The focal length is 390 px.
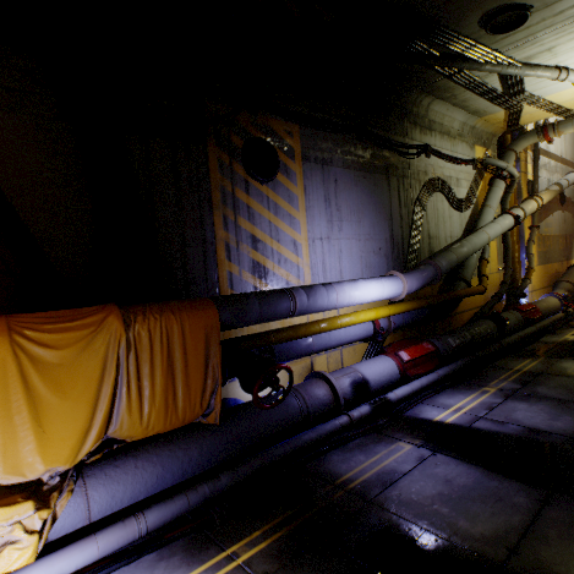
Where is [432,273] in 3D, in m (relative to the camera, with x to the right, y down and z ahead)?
(3.37, -0.32, 8.72)

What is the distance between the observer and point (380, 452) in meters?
5.61

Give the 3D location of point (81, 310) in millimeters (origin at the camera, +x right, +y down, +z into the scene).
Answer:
(-2208, 245, 4484)

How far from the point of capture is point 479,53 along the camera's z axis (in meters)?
7.92

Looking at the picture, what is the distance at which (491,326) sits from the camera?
1068cm

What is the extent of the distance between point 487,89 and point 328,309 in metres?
7.92

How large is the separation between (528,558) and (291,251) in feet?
18.8

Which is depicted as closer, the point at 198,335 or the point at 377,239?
the point at 198,335

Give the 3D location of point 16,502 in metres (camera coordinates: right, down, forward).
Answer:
(-2.37, 1.90, 3.75)

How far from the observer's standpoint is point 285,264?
25.0ft

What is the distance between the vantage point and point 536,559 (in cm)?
335

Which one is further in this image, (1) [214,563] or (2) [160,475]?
(2) [160,475]

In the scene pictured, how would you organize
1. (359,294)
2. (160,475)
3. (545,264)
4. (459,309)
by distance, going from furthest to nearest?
(545,264)
(459,309)
(359,294)
(160,475)

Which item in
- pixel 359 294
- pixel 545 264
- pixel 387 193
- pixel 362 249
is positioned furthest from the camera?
pixel 545 264

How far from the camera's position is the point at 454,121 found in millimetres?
11825

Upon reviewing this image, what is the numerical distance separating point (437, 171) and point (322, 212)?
5125 millimetres

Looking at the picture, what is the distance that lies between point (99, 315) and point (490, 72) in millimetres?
9464

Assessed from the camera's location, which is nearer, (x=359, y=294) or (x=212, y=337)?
(x=212, y=337)

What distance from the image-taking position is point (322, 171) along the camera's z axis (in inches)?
325

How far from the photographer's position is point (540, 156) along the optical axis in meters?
17.1

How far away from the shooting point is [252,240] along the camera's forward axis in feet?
23.4

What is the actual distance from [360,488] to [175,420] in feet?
7.96

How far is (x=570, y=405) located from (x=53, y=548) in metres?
7.58
